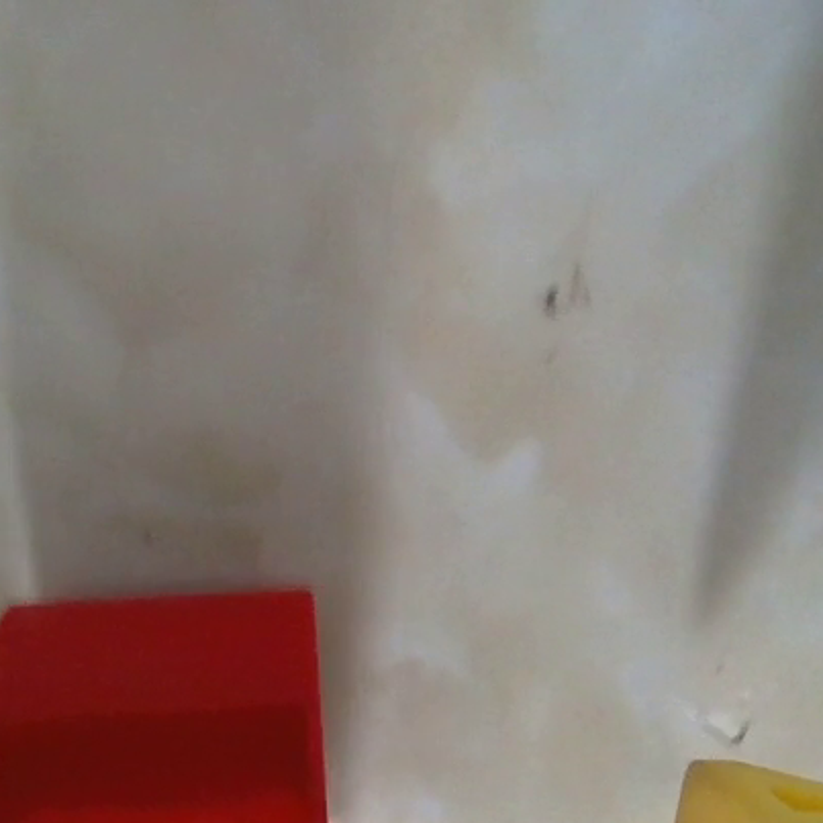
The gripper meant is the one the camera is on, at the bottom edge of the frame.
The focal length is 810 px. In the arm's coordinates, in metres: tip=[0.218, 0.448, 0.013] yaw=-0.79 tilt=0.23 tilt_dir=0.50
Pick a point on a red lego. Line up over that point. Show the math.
Red lego: pixel (146, 787)
Going straight down, the gripper lands at: (357, 786)
Error right in the image ≈ -0.021 m
Error up in the image ≈ 0.013 m
Image right, in the arm's axes = (cos(yaw), sin(yaw)) = (cos(-0.79), sin(-0.79)) = (0.704, -0.710)
Image up, in the arm's axes = (-sin(yaw), cos(yaw)) = (0.710, 0.704)
Move = error right × image right + error up × image up = -0.021 × (0.704, -0.710) + 0.013 × (0.710, 0.704) = (-0.006, 0.024) m
New position = tip + move = (0.218, 0.448) + (-0.006, 0.024) = (0.212, 0.472) m
Length of the move = √((-0.006)² + 0.024²) = 0.025 m
Already lined up (within 0.02 m)? 0.025 ≥ 0.02, so no
